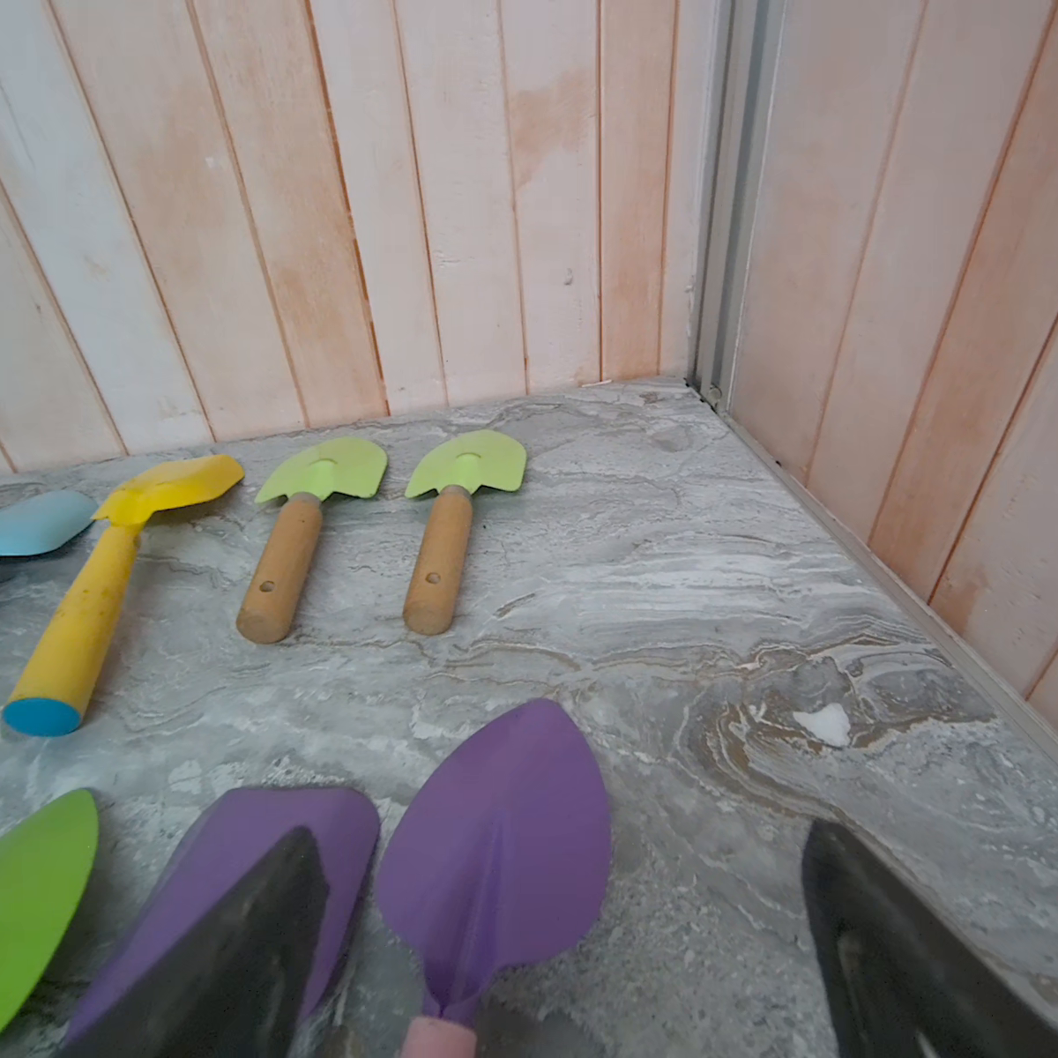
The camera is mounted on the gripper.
(1) The purple blade at <495, 865> or the yellow shovel at <55, 685>: which one is farther away from the camera?
Solution: The yellow shovel
(2) How broad is the purple blade at <495, 865>?
Solution: Roughly 7.7 cm
